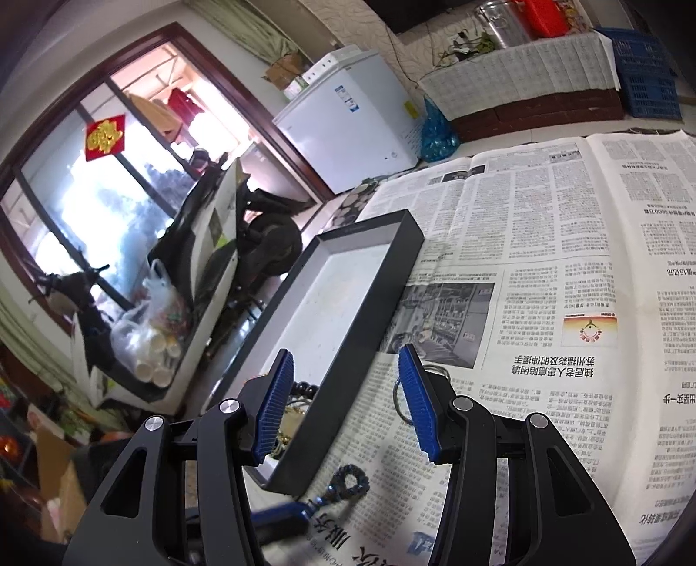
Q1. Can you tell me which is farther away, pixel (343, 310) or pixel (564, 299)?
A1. Pixel (343, 310)

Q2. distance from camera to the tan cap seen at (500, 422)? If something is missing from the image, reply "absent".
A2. absent

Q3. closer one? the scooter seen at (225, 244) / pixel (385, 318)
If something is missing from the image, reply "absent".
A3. Pixel (385, 318)

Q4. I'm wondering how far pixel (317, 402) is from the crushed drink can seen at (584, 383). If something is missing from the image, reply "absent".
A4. absent

